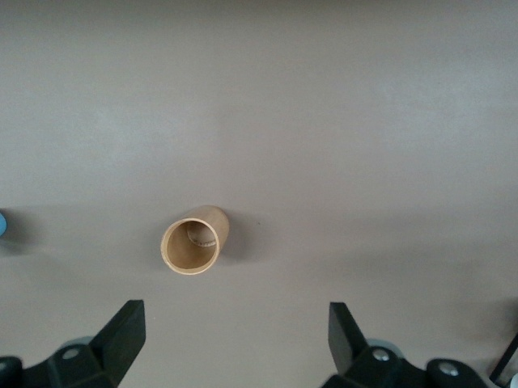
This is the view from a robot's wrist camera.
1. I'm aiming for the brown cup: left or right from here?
Left
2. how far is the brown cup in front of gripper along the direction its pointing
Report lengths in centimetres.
About 36.6 centimetres
